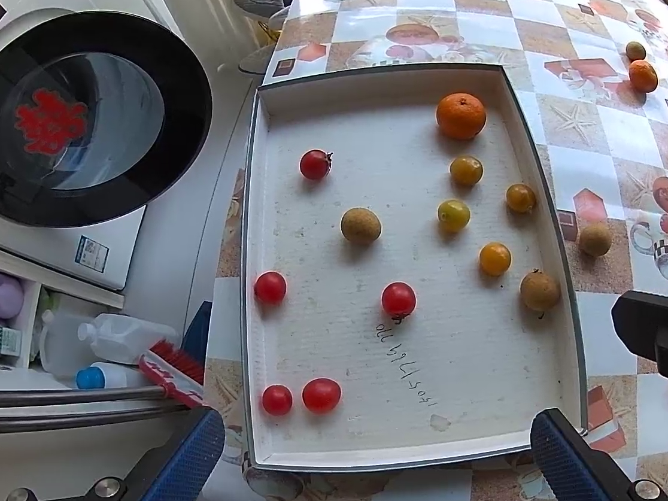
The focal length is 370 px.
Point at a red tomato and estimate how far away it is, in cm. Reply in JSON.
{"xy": [319, 395], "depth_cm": 22.0}
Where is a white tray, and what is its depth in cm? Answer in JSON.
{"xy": [492, 363], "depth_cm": 23.4}
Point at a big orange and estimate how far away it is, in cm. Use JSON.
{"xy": [459, 114], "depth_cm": 24.4}
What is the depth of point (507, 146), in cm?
26.7
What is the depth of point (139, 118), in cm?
54.5
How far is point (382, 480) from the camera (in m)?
0.225
